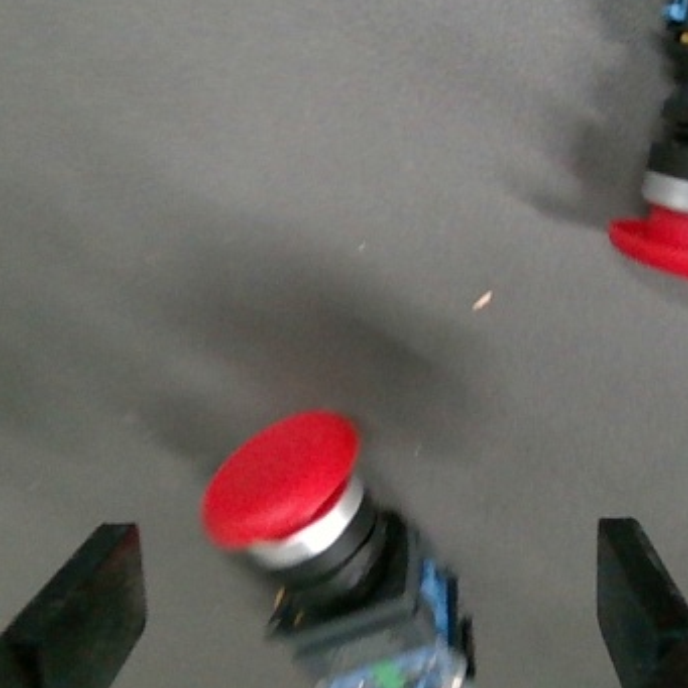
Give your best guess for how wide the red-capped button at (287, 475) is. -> Around 3.6 cm across.
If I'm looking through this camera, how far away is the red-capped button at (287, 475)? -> Close to 15.7 cm.
